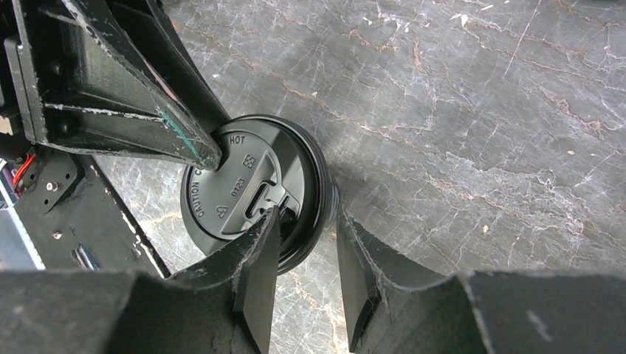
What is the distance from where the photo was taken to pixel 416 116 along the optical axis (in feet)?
0.806

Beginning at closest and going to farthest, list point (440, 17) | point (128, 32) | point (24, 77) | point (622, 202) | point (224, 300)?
point (224, 300), point (24, 77), point (128, 32), point (622, 202), point (440, 17)

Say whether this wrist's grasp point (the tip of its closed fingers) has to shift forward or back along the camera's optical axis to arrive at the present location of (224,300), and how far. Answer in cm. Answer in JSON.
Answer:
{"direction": "back", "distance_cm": 9.4}

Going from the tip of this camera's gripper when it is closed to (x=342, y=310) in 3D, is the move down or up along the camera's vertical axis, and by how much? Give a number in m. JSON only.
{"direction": "down", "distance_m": 0.086}

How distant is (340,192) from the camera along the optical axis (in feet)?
0.846

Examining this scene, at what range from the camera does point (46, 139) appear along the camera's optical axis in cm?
14.8

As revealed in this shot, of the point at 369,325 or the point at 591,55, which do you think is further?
the point at 591,55

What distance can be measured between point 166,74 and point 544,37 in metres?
0.255

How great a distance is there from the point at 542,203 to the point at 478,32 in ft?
0.437

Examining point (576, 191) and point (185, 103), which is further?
point (576, 191)

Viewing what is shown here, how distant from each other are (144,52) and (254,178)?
0.301ft

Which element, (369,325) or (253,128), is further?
(253,128)

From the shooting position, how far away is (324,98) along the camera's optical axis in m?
0.272

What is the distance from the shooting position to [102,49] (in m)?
0.129

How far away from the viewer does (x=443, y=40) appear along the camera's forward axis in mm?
246

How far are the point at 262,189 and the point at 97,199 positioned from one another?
0.265 meters

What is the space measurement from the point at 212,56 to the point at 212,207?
0.657ft

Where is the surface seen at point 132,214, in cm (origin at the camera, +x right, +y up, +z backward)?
(-18.2, -3.8, -32.3)

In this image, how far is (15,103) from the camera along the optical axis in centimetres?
14.2

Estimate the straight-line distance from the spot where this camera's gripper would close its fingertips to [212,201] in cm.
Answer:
5.8

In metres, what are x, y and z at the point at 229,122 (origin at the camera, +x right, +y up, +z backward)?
(-0.046, 0.032, -0.179)

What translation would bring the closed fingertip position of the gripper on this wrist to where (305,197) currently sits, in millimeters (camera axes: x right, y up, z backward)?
(-2, 7, -12)

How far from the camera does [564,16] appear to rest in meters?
0.222

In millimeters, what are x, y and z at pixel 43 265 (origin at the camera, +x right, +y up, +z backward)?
(-295, -97, -348)

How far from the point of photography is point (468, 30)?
241 mm

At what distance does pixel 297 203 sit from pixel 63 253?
0.322 m

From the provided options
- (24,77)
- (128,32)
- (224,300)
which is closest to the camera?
(224,300)
